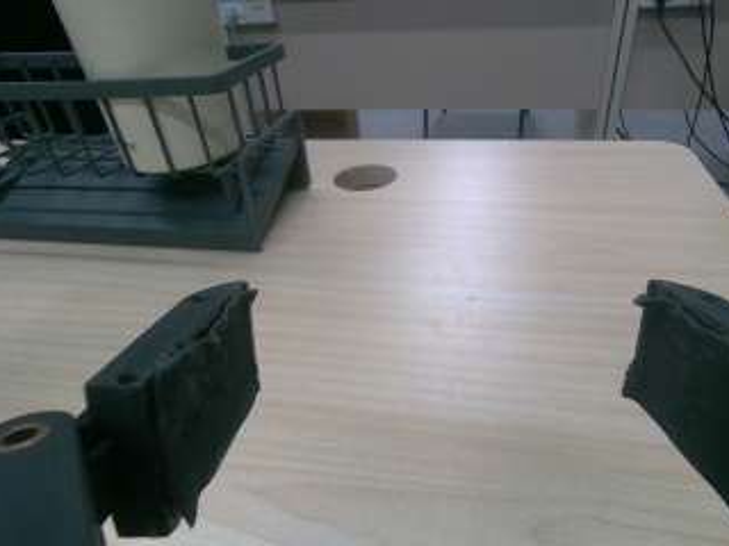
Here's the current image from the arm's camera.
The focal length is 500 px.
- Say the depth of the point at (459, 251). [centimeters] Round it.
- 29 cm
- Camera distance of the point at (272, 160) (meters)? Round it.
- 0.34 m
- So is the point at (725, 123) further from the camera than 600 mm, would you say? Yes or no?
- Yes
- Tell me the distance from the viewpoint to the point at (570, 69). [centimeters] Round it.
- 140 cm
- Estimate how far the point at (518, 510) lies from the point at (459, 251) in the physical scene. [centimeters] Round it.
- 16 cm
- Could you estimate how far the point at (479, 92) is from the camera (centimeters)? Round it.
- 152 cm
